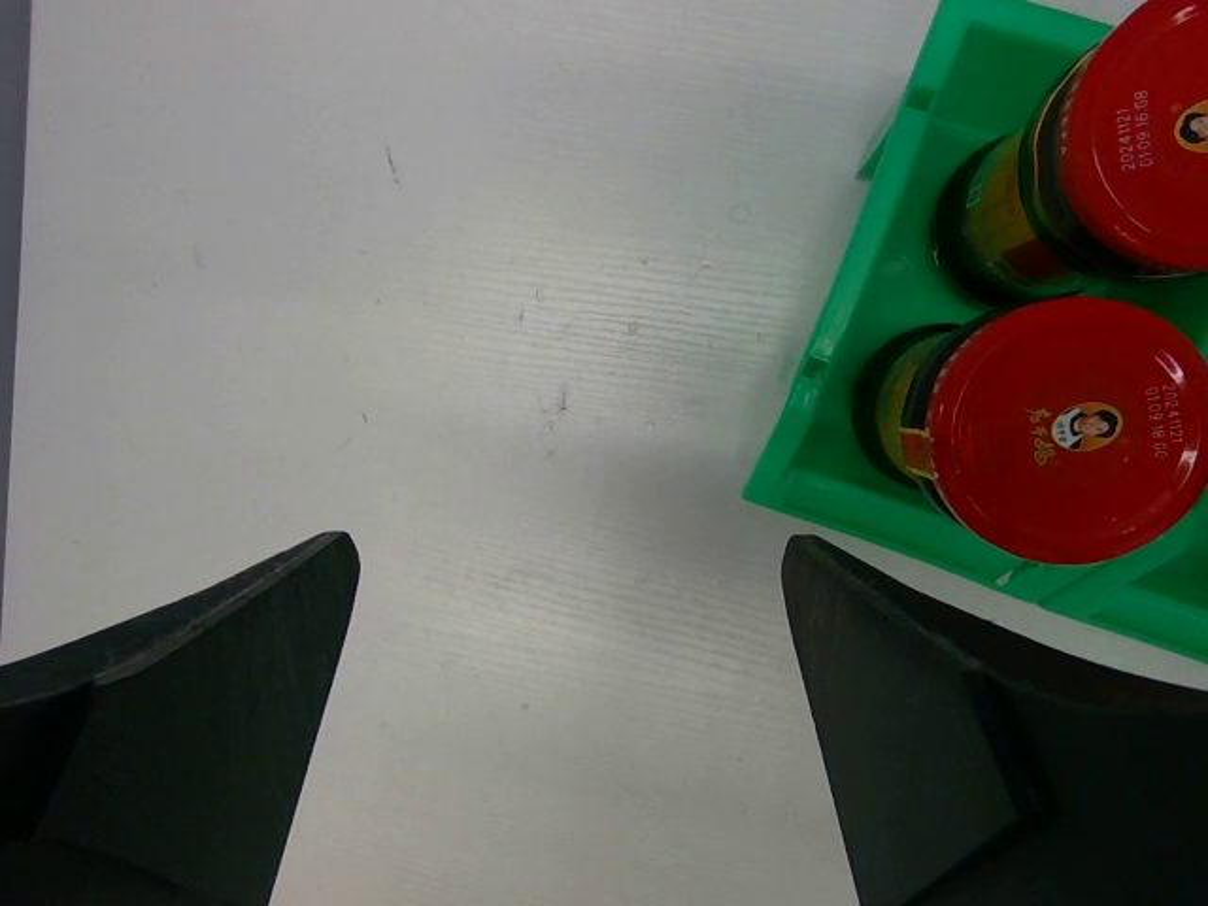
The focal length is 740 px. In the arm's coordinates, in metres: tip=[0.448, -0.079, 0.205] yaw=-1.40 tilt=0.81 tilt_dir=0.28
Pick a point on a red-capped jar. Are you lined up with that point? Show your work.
Red-capped jar: at (1046, 423)
Where the gripper would land if it went straight down: (630, 469)
Gap right in the image ≈ 0.110 m
Gap up in the image ≈ 0.026 m
Image right, in the arm's axes = (cos(yaw), sin(yaw)) = (cos(-1.40), sin(-1.40)) = (0.170, -0.985)
Image up, in the arm's axes = (-sin(yaw), cos(yaw)) = (0.985, 0.170)
Move = gap right × image right + gap up × image up = 0.110 × (0.170, -0.985) + 0.026 × (0.985, 0.170) = (0.044, -0.104) m
Target = tip + move = (0.448, -0.079) + (0.044, -0.104) = (0.492, -0.183) m
Length of the move = √(0.044² + (-0.104)²) = 0.113 m
Lined up (within 0.02 m)? 0.113 ≥ 0.02, so no
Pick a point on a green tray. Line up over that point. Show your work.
Green tray: at (991, 57)
Where the gripper would land if it went straight down: (630, 469)
Gap right in the image ≈ 0.121 m
Gap up in the image ≈ 0.143 m
Image right, in the arm's axes = (cos(yaw), sin(yaw)) = (cos(-1.40), sin(-1.40)) = (0.170, -0.985)
Image up, in the arm's axes = (-sin(yaw), cos(yaw)) = (0.985, 0.170)
Move = gap right × image right + gap up × image up = 0.121 × (0.170, -0.985) + 0.143 × (0.985, 0.170) = (0.161, -0.095) m
Target = tip + move = (0.448, -0.079) + (0.161, -0.095) = (0.609, -0.174) m
Length of the move = √(0.161² + (-0.095)²) = 0.187 m
Lined up to begin with (within 0.02 m)? 0.187 ≥ 0.02, so no
